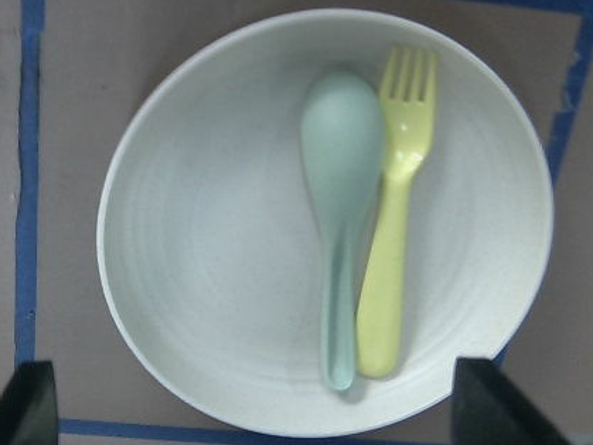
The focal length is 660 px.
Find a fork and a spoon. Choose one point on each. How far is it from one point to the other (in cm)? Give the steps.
Fork: at (409, 75), depth ≈ 27.7 cm
Spoon: at (343, 131), depth ≈ 28.0 cm
Offset across the image ≈ 3.6 cm
Depth offset = 28.0 − 27.7 = 0.3 cm
Distance = √(offset across the image² + depth offset²) = √(3.6² + 0.3²) = 3.6 cm
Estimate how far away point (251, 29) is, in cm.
26.4
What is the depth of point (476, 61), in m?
0.264
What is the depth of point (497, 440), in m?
0.122
